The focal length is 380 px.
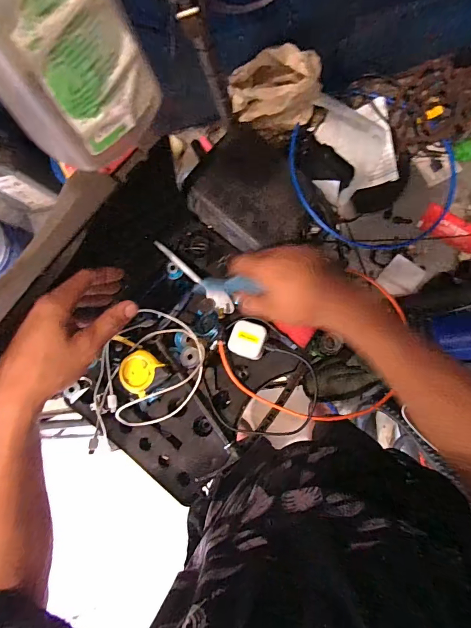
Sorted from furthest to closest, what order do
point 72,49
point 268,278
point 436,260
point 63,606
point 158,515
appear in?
1. point 158,515
2. point 63,606
3. point 436,260
4. point 268,278
5. point 72,49

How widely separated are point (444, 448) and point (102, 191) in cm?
39.1

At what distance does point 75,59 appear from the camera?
13.8cm

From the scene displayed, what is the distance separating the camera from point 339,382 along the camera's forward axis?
52.1cm

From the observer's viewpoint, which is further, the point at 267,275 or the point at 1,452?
the point at 267,275

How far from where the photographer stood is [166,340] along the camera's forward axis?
0.56 meters

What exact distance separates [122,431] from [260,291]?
0.28 metres

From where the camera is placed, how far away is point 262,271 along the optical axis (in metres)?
0.41

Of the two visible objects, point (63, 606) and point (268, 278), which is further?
point (63, 606)

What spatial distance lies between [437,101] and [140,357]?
1.795ft

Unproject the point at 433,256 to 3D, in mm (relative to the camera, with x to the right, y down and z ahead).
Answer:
(286, -81, 544)

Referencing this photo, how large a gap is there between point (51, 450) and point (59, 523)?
11.91 inches

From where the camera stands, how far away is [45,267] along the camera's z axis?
31.8cm

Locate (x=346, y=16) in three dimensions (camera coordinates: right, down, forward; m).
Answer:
(0.143, -0.374, 0.505)

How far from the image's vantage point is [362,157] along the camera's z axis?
563 mm

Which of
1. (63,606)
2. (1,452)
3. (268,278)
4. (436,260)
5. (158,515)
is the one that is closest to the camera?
(1,452)

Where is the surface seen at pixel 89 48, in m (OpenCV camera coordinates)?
(-0.050, -0.090, 0.139)

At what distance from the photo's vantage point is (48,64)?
13.3 cm

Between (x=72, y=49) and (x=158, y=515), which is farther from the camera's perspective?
(x=158, y=515)

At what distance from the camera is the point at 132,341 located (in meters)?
0.55

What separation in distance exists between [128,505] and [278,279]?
1530 millimetres

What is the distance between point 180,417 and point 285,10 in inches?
20.79

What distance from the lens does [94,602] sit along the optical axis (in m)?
1.43
